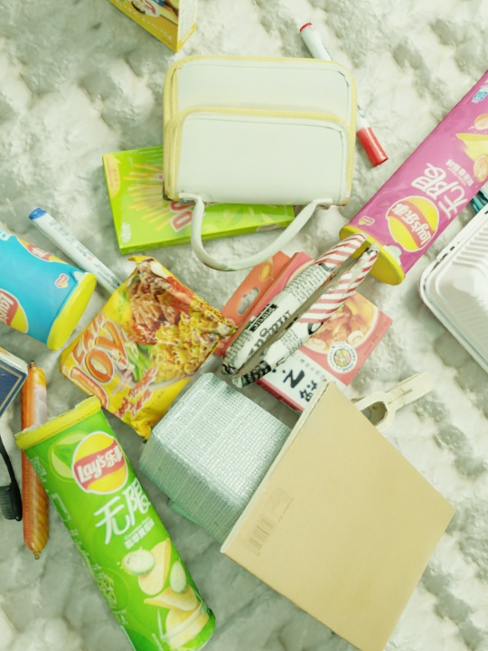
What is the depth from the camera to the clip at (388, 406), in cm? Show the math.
Edges: (360, 411), (433, 380)
Physical size across the view ≈ 6.9 cm
Size in pixels = √((433 - 360)² + (411 - 380)²) = 79 px
Focal length ≈ 830 px
Depth = focal length × physical size / size in pixels = 830 × 6.9 / 79 = 72.5 cm
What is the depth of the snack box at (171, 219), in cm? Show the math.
Edges: (115, 235), (293, 206)
Physical size across the view ≈ 15.9 cm
Size in pixels = √((293 - 115)² + (235 - 206)²) = 180 px
Depth = focal length × physical size / size in pixels = 830 × 15.9 / 180 = 73.3 cm
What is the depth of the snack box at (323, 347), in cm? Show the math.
Edges: (361, 294), (282, 403)
Physical size across the view ≈ 11.7 cm
Size in pixels = √((361 - 282)² + (403 - 294)²) = 135 px
Depth = focal length × physical size / size in pixels = 830 × 11.7 / 135 = 71.9 cm
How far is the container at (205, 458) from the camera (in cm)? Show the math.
Edges: (253, 401), (175, 511)
Physical size across the view ≈ 10.9 cm
Size in pixels = √((253 - 175)² + (511 - 401)²) = 135 px
Depth = focal length × physical size / size in pixels = 830 × 10.9 / 135 = 67.0 cm
